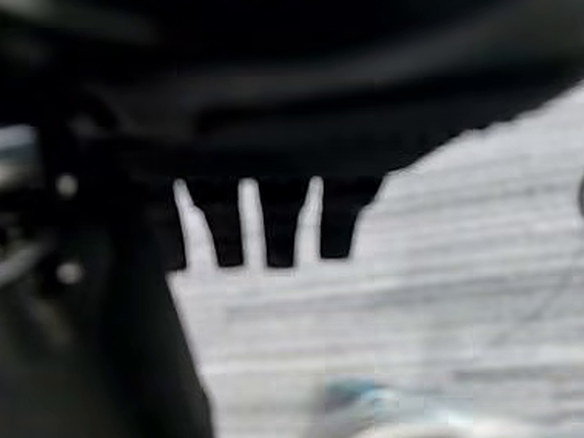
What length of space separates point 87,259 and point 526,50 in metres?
0.059

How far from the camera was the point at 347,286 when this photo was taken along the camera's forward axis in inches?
24.35

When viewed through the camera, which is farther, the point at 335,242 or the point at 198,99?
the point at 335,242

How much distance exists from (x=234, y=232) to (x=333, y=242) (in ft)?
0.119

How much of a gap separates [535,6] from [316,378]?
23.14 inches

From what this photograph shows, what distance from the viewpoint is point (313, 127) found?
6.3 centimetres

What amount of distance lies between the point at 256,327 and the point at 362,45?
61.2 cm

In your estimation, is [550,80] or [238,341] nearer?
[550,80]

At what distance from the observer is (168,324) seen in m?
0.072

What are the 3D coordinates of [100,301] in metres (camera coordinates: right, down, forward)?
(-0.026, 0.011, 0.061)

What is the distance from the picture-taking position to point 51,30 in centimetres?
4.9

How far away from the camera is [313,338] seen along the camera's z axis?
0.610 metres

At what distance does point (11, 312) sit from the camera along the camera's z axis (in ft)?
0.179

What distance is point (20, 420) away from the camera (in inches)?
2.37

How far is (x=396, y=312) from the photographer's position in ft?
1.935

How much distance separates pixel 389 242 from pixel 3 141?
1.934 ft

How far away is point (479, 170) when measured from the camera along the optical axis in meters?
0.614

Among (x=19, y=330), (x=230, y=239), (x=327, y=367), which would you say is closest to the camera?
(x=19, y=330)

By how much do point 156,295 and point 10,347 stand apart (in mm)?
21

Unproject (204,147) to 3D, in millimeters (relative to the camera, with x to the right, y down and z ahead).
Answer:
(-12, -9, 63)

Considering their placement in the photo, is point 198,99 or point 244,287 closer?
point 198,99

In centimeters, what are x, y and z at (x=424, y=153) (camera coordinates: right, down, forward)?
(2.0, -1.0, 7.3)

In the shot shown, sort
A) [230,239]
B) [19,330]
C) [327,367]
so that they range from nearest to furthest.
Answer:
1. [19,330]
2. [230,239]
3. [327,367]
